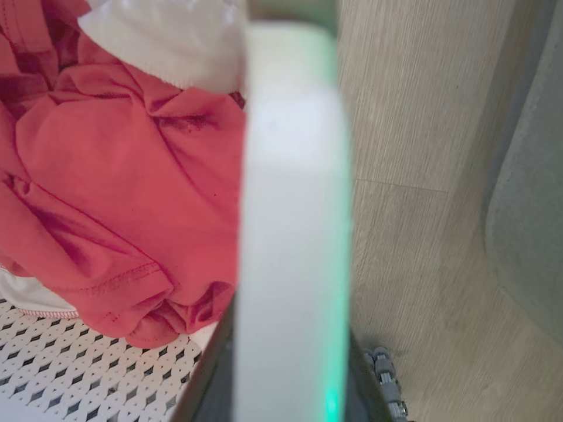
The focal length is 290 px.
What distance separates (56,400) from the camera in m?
0.498

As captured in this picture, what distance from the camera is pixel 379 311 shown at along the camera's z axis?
0.408 metres

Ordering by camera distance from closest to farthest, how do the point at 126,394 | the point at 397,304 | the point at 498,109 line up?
the point at 498,109 < the point at 397,304 < the point at 126,394

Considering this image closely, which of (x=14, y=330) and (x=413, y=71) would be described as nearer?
(x=413, y=71)

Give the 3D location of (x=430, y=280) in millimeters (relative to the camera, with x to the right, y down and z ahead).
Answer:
(202, 94, 391)

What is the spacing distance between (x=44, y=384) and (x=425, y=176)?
728 mm

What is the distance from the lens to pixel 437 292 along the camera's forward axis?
39.4cm

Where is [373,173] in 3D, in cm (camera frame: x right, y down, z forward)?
(11.9, -4.9, 37.2)

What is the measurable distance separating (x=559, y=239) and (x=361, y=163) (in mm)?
226

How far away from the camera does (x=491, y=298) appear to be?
388 mm

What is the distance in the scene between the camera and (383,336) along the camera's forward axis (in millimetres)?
414

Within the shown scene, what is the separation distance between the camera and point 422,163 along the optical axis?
36.0cm

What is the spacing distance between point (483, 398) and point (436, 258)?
24.3 centimetres

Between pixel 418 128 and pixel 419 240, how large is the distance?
0.144m

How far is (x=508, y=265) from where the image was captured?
204 millimetres

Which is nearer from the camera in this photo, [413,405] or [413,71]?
[413,71]

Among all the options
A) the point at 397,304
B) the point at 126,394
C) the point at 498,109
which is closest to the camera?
the point at 498,109

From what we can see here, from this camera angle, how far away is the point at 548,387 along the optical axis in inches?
15.96

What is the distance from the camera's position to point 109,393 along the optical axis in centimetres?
53.3

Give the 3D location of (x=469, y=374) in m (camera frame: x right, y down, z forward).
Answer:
(0.276, 0.241, 0.419)

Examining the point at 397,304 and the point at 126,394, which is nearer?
the point at 397,304

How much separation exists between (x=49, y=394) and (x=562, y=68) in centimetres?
80.9

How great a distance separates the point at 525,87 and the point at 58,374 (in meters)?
0.804
